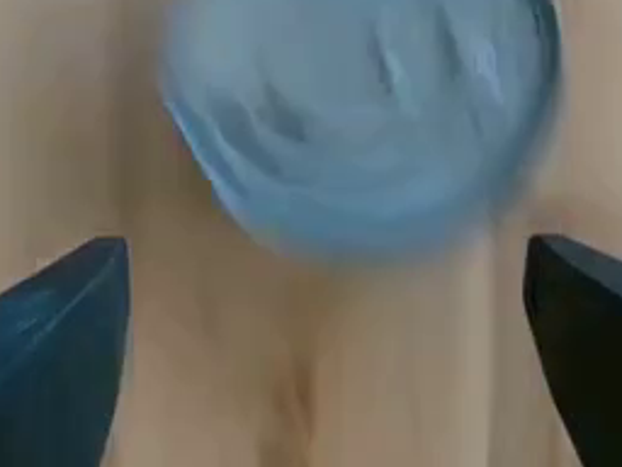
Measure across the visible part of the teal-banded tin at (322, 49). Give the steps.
Actual span ≈ 8.4 cm
Edges: (164, 49), (560, 49)
Apparent span = 560 - 164 = 396 px
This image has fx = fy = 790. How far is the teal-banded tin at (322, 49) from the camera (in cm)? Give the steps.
Distance from the camera = focal length × actual span / apparent span = 790 × 8.4 / 396 = 16.8 cm
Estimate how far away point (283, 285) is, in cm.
19.3
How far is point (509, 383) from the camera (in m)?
0.196
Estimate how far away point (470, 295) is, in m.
0.196
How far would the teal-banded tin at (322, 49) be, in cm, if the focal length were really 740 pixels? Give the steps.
Distance from the camera = focal length × actual span / apparent span = 740 × 8.4 / 396 = 15.7 cm
